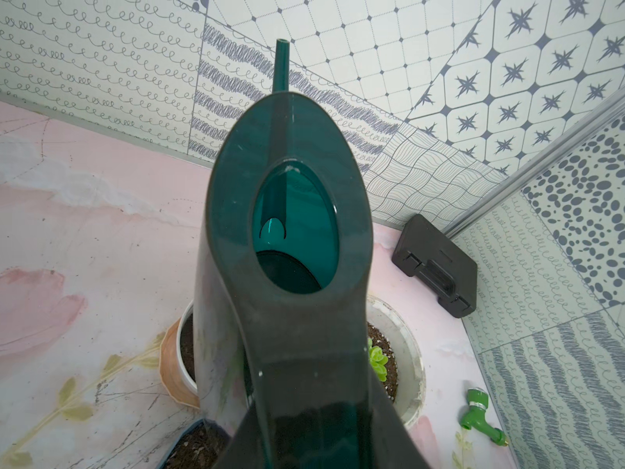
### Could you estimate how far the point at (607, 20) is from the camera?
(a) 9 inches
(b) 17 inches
b

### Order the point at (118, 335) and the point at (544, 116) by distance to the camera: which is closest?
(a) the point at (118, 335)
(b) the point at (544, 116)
a

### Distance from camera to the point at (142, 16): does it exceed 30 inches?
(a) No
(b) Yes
a

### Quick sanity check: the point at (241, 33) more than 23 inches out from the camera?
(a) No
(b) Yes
a

